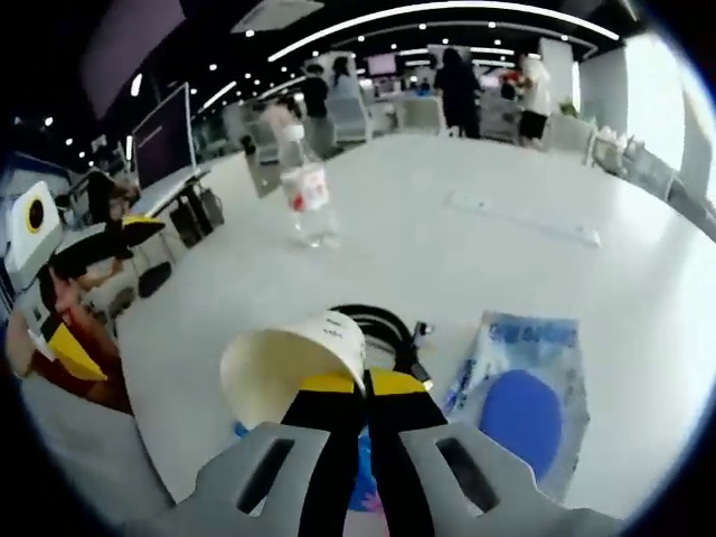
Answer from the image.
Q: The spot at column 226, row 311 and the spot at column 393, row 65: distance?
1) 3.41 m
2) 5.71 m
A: 1
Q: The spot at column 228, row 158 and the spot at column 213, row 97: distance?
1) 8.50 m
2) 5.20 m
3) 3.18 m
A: 3
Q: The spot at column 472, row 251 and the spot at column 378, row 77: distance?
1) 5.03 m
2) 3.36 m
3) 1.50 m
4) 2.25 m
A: 2
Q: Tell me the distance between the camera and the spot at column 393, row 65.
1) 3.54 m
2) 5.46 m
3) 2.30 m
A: 3
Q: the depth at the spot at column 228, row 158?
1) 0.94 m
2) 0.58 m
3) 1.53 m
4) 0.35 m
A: 3
